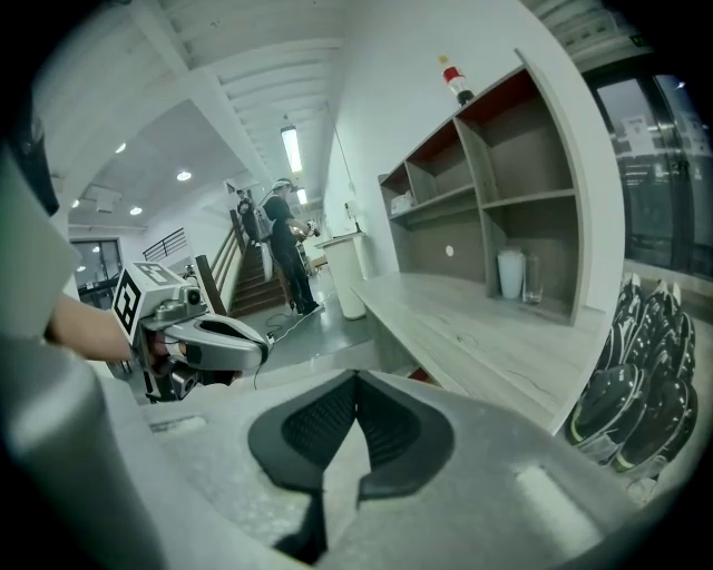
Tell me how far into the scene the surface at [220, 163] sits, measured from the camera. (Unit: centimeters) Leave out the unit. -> 239.7
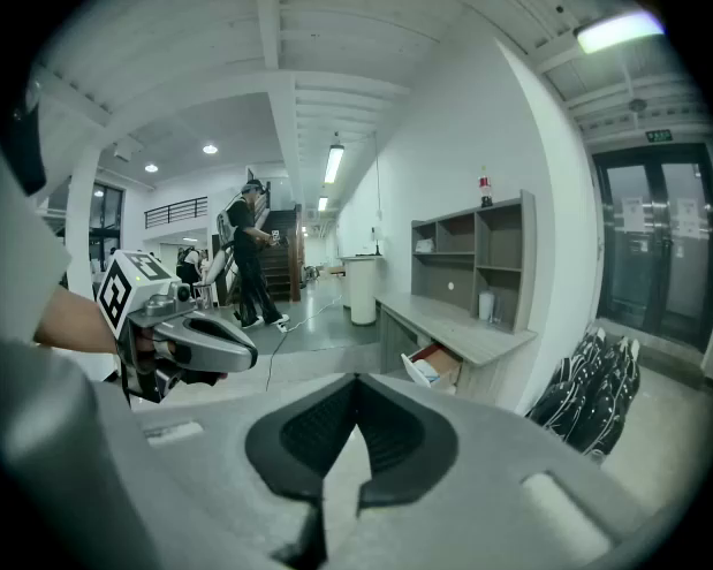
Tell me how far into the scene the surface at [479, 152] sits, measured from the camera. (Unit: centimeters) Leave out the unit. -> 72.7
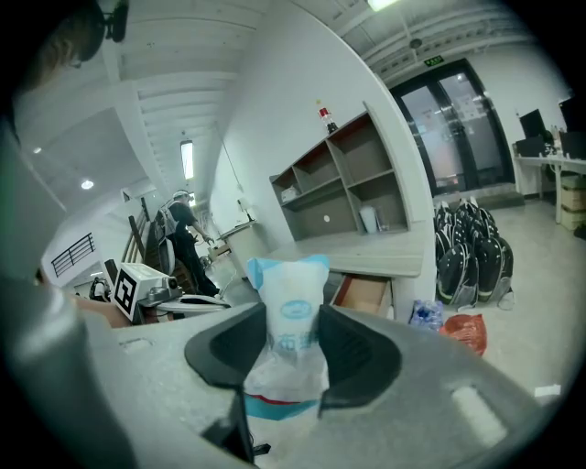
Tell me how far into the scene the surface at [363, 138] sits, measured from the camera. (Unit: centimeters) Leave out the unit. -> 60.0
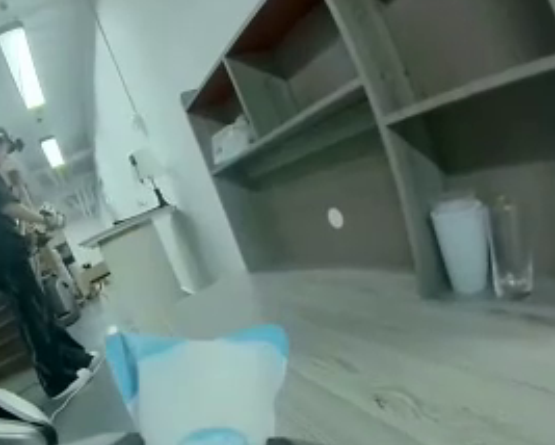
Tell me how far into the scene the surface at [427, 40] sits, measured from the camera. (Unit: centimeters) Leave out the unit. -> 46.7
